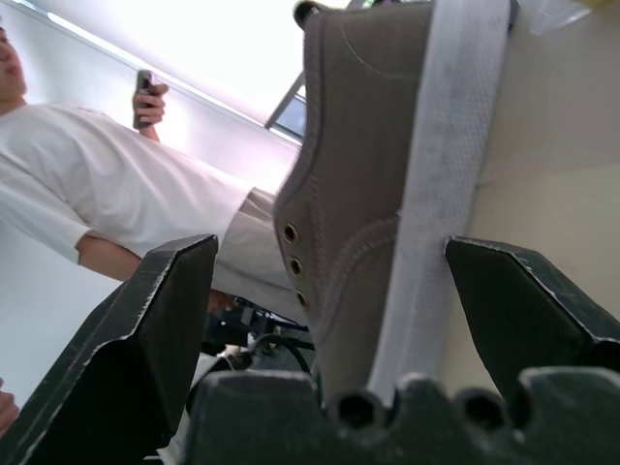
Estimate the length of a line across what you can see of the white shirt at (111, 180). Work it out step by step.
True size ≈ 38.8 cm
Edges: (74, 261), (135, 131)
Apparent size = √((135 − 74)² + (261 − 131)²) = 144 px
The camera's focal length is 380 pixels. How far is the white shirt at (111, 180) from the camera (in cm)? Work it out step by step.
Depth = focal length × true size / apparent size = 380 × 38.8 / 144 = 102.4 cm
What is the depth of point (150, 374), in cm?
6.1
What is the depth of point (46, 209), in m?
0.89
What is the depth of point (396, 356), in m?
0.11
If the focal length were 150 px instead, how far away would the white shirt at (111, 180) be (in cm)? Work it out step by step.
Depth = focal length × true size / apparent size = 150 × 38.8 / 144 = 40.4 cm
